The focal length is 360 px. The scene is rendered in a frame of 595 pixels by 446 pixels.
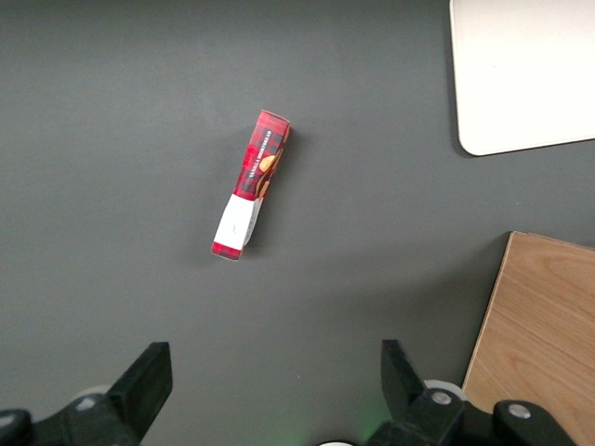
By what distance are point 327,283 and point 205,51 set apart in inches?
16.67

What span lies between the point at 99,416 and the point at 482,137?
636mm

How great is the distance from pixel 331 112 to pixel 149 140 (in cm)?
29.5

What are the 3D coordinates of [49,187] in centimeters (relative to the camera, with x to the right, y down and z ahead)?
(-40.8, -6.6, 58.4)

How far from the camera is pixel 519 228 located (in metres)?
0.616

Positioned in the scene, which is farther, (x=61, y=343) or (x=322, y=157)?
(x=61, y=343)

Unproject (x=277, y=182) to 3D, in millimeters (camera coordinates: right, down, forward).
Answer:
(-37, -74, 593)

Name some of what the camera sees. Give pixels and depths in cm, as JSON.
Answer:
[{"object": "box", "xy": [252, 184], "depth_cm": 48.4}]

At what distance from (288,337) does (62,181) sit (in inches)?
18.05

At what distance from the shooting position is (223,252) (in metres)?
0.505

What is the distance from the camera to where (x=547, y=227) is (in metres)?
0.616

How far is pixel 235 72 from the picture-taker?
1.845 ft

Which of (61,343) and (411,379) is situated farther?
(61,343)

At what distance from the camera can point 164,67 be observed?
558 mm

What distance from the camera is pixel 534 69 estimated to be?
570mm

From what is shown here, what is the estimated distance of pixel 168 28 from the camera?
1.801ft

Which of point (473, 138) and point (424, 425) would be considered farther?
point (473, 138)

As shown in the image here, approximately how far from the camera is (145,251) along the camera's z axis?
1.989ft
